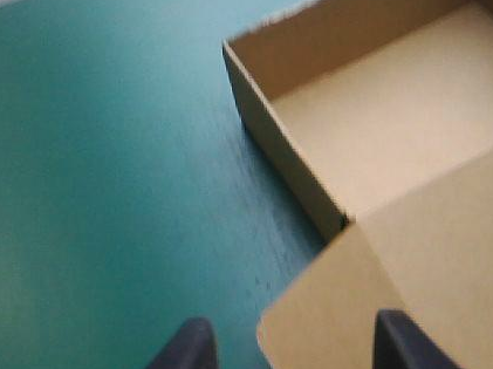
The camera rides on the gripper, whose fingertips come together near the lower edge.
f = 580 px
Operator: Identify whether the tray @ column 422, row 106 is left or right of the gripper in the image.
Robot: right
Operator: The tray @ column 422, row 106: how far in front of the fingers, along the direction the hand points?
Robot: approx. 43.0 cm
